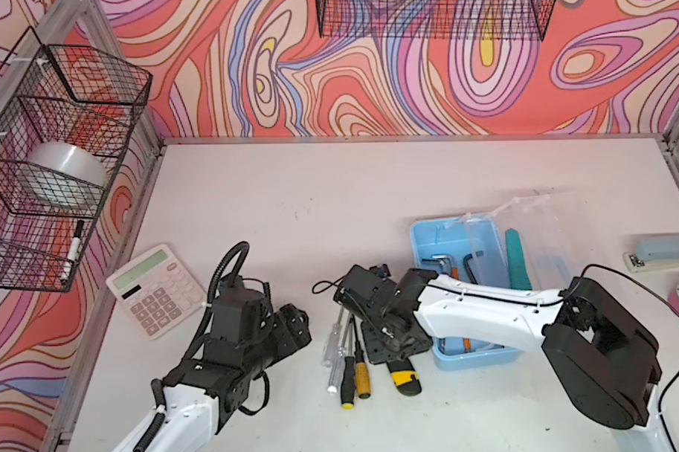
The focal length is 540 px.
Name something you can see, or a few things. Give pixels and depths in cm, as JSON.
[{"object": "grey stapler", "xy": [654, 249], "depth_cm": 98.6}, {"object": "silver duct tape roll", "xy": [56, 177], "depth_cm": 70.7}, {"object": "white pink calculator", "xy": [160, 293], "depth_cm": 95.8}]
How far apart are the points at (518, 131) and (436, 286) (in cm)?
71.1
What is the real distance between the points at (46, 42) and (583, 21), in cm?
93.6
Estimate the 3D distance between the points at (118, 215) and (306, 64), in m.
0.497
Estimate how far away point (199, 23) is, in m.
1.061
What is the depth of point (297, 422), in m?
0.852
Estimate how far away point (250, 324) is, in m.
0.691
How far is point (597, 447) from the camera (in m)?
0.824
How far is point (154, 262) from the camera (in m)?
0.992
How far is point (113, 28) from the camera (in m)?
1.047
